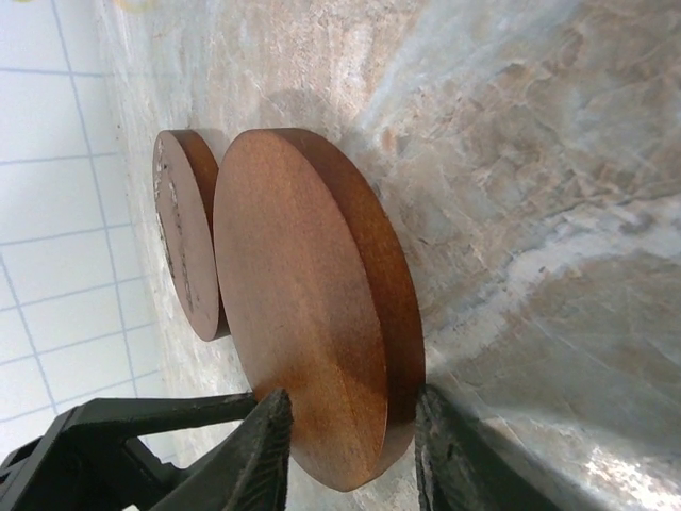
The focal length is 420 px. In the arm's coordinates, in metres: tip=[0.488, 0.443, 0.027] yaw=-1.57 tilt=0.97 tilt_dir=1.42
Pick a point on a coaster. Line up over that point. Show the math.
Coaster: pixel (310, 320)
Going straight down, the gripper lands at: (364, 403)
Error right in the picture ~ -0.024 m
Error up in the picture ~ 0.011 m
Picture right, in the arm's axes = (cos(yaw), sin(yaw)) = (cos(-1.57), sin(-1.57)) = (0.001, -1.000)
Picture up, in the arm's axes = (-sin(yaw), cos(yaw)) = (1.000, 0.001)
Move = error right * picture right + error up * picture up = -0.024 * (0.001, -1.000) + 0.011 * (1.000, 0.001) = (0.011, 0.024) m
New position = tip + move = (0.488, 0.443) + (0.011, 0.024) = (0.499, 0.467) m
Distance to move = sqrt(0.011**2 + 0.024**2) = 0.026 m
Lined up before the move (within 0.02 m)? 0.026 >= 0.02, so no
